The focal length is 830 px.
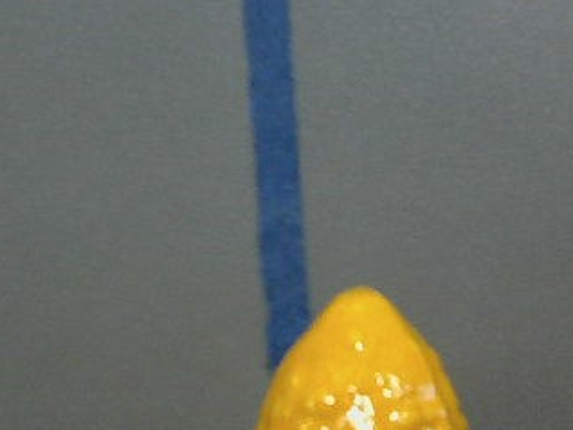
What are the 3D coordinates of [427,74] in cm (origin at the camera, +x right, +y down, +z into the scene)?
(2.9, -2.9, 17.5)

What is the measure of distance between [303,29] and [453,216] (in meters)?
0.050

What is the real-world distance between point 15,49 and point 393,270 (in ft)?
0.311

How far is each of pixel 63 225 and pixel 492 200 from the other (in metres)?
0.091

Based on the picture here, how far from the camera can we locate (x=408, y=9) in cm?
17.6

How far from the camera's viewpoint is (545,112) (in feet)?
0.565

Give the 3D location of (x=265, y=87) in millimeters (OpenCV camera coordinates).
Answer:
(-4, -27, 178)

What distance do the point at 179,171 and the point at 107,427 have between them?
0.057 m

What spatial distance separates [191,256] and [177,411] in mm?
33

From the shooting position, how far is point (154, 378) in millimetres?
177

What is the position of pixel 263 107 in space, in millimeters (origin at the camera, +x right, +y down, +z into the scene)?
(-5, -23, 178)

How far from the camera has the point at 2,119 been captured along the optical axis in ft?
0.600

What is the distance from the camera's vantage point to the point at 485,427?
0.170 metres

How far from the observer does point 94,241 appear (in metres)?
0.180

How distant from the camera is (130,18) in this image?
0.595 feet

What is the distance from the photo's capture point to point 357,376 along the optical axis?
0.113m

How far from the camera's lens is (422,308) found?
0.566 feet

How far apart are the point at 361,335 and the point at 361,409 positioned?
11 mm
